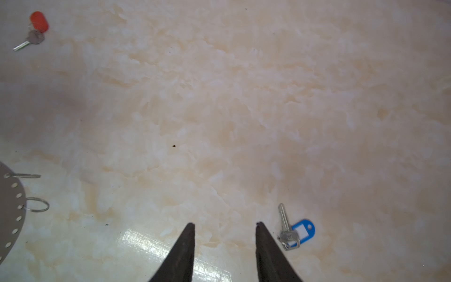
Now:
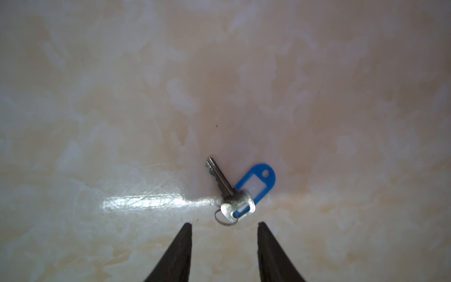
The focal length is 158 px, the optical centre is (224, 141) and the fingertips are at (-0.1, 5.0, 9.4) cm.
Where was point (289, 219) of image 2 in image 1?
[318, 266]
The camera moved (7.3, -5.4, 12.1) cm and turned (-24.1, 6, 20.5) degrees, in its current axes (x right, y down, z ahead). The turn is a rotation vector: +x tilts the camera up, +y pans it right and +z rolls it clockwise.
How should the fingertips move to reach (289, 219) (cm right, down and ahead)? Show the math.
Match in image 1: (318, 266)
Lens distortion: small
With the camera's turn undone = (318, 266) rotated by (24.1, -6, -20.5) degrees = (304, 151)
Shift in y = 151 - 219 = -68 px
Pixels from centre = 151 - 141 = 10 px
Depth = (focal length × move down - pixels from centre × move ahead) / shift = (158 × (-5.4) - 10 × 12.1) / (-68) = (-853.2 - 121) / (-68) = -974.2 / (-68) = 14.3 cm
Right of the camera ≈ 5.9 cm
Down from the camera ≈ 6.6 cm
Offset = (right, down, depth) - fingertips = (5.9, 6.6, 14.3) - (-0.1, 5.0, 9.4) = (6.0, 1.6, 4.9) cm
Is that point where the fingertips would close? no
